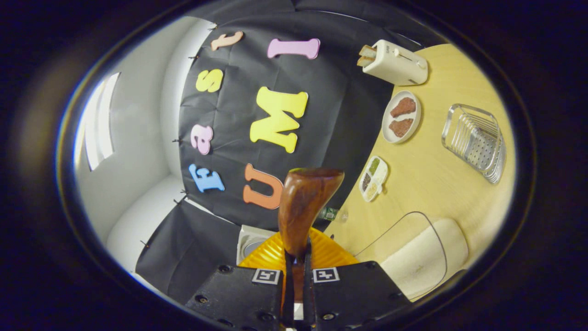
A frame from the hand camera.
How far is point [300, 231] from where the picture was taken? Tell me briefly.
From the lens, point [300, 231] is about 8.9cm away.

Work out how far point [276, 124] is from point [221, 205]. Tell me briefly.
The distance of point [276, 124] from point [221, 205] is about 86.0cm.

Say how far point [257, 174] is from point [211, 77]. Tell me briefly.
The distance of point [257, 174] from point [211, 77] is about 93.3cm.

Depth estimate for point [276, 124], please. Tell me briefly.
The range from the camera to point [276, 124] is 78.6cm.

Distance from point [300, 231] to point [360, 76]? Tell me briefly.
In the real scene, point [360, 76] and point [300, 231] are separated by 77.1cm, point to point.

Are the camera and point [211, 77] separated by more than 200cm? (yes/no)
No

